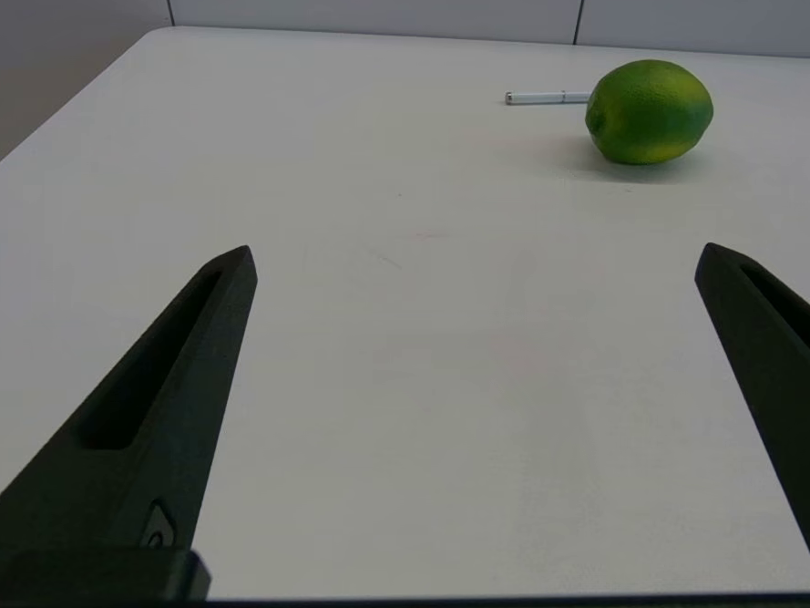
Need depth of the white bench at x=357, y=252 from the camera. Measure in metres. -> Approximately 0.320m
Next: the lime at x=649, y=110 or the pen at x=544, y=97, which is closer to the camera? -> The lime
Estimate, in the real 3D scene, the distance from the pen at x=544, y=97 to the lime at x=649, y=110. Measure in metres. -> Approximately 0.130m
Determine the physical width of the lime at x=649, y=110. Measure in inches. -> Approximately 3.0in
